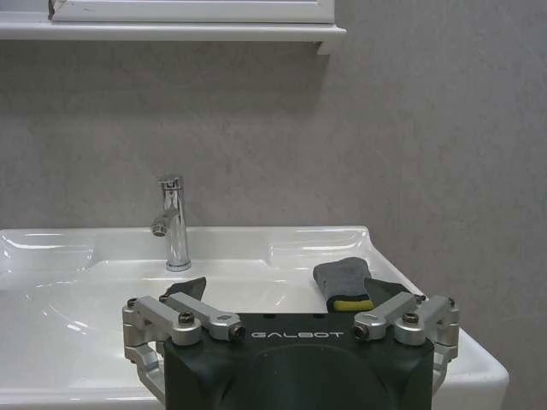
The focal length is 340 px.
how far away is the spot at pixel [239, 112] from the camera in this shot
A rough figure will do.
0.71 m

Give me the depth of the spot at pixel [50, 138]. A rough figure will do.
0.71 m

the depth at the spot at pixel [242, 46]? A rough figure will do.
0.68 m

Is the spot at pixel [379, 80] more than 0.3 m from where the picture was taken? Write 1 for yes and 0 for no.
1

The spot at pixel [326, 67] is how far from the camera? A rough figure will do.
0.69 m

